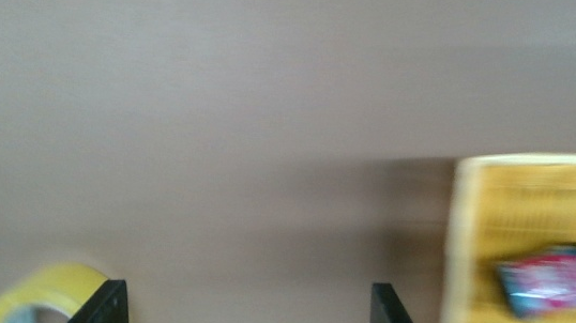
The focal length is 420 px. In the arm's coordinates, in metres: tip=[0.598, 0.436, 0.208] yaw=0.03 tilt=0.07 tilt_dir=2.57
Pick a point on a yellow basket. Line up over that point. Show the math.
Yellow basket: pixel (519, 204)
Going straight down, the gripper lands at: (281, 190)
Gap right in the image ≈ 0.208 m
Gap up in the image ≈ -0.012 m
Image right, in the arm's axes = (cos(yaw), sin(yaw)) = (cos(0.03), sin(0.03)) = (1.000, 0.030)
Image up, in the arm's axes = (-sin(yaw), cos(yaw)) = (-0.030, 1.000)
Move = gap right · image right + gap up · image up = 0.208 · (1.000, 0.030) + (-0.012) · (-0.030, 1.000) = (0.208, -0.006) m
Goal = tip + move = (0.598, 0.436) + (0.208, -0.006) = (0.806, 0.430) m
Length of the move = √(0.208² + (-0.006)²) = 0.208 m
Lined up already (within 0.02 m)? 0.208 ≥ 0.02, so no
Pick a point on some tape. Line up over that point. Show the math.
Tape: pixel (58, 289)
Going straight down, the gripper lands at: (281, 190)
Gap right in the image ≈ -0.192 m
Gap up in the image ≈ -0.080 m
Image right, in the arm's axes = (cos(yaw), sin(yaw)) = (cos(0.03), sin(0.03)) = (1.000, 0.030)
Image up, in the arm's axes = (-sin(yaw), cos(yaw)) = (-0.030, 1.000)
Move = gap right · image right + gap up · image up = -0.192 · (1.000, 0.030) + (-0.080) · (-0.030, 1.000) = (-0.190, -0.086) m
Goal = tip + move = (0.598, 0.436) + (-0.190, -0.086) = (0.408, 0.350) m
Length of the move = √((-0.190)² + (-0.086)²) = 0.209 m
Lined up already (within 0.02 m)? 0.209 ≥ 0.02, so no
